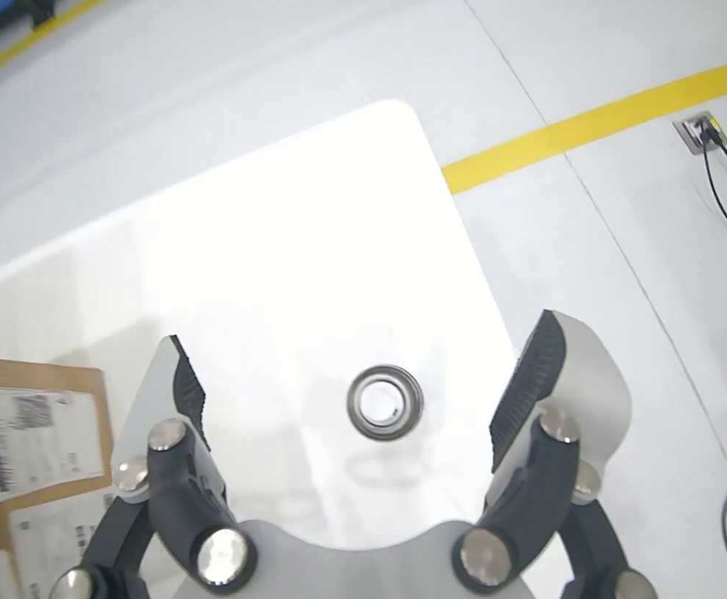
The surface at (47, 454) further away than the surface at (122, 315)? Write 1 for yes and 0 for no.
0
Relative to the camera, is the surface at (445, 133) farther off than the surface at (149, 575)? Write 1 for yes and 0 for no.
1
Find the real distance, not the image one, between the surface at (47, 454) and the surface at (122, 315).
12.6 cm.
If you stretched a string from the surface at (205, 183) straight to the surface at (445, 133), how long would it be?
88.1 cm.
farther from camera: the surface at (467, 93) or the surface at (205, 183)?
The surface at (467, 93).
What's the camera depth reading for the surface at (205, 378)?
31.3 cm.
